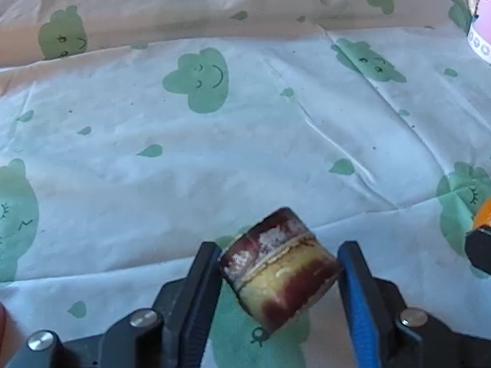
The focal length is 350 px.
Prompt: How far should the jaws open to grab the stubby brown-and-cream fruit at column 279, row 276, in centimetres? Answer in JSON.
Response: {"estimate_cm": 3.0}

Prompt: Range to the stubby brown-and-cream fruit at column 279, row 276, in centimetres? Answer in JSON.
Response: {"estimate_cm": 9.5}

